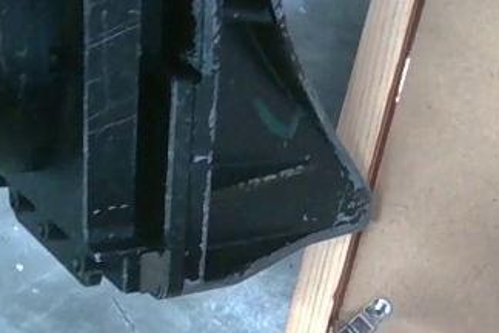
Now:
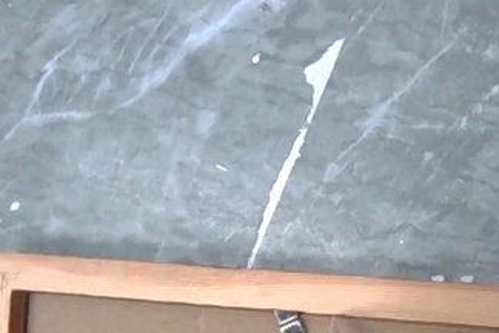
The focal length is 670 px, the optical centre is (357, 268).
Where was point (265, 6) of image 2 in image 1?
out of view
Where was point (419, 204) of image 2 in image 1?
out of view
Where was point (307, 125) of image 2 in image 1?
out of view
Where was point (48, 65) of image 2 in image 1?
out of view
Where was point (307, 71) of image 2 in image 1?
out of view
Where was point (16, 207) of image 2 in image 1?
out of view
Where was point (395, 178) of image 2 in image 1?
out of view
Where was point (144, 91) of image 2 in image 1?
out of view
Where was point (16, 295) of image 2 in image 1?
out of view
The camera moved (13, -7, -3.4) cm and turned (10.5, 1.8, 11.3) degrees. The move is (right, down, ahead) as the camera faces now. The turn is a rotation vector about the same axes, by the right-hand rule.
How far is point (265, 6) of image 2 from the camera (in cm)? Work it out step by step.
In image 1: out of view, so can't triangulate
Estimated depth ≈ 26.0 cm
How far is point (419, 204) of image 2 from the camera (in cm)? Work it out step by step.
In image 1: out of view, so can't triangulate
Estimated depth ≈ 25.2 cm
